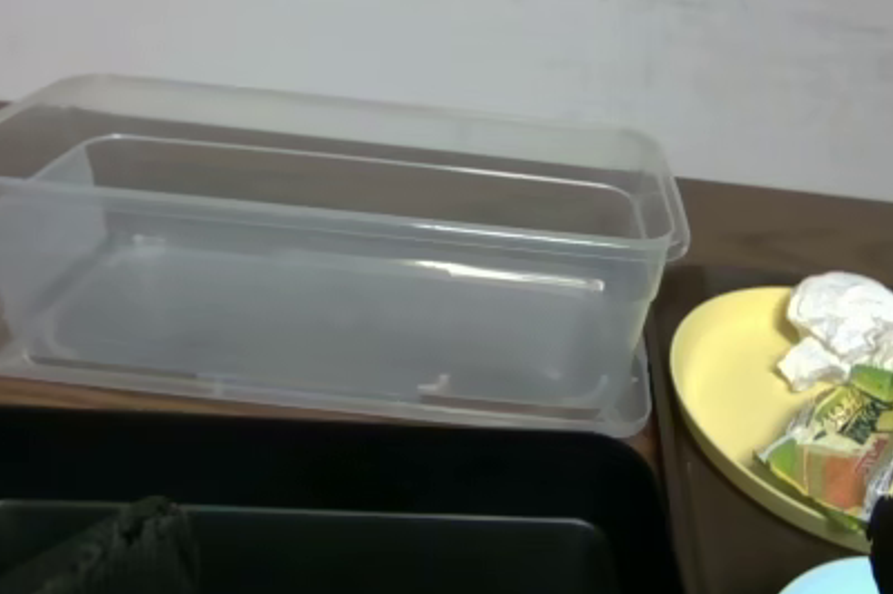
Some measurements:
Measuring in pixels up from the bottom edge of the photo, is the crumpled tissue at (x=853, y=320) at a greater height than the snack wrapper at (x=847, y=427)? yes
Going from the top of the image toward the bottom, which do you get to later: the snack wrapper at (x=847, y=427) or the crumpled tissue at (x=853, y=320)? the snack wrapper
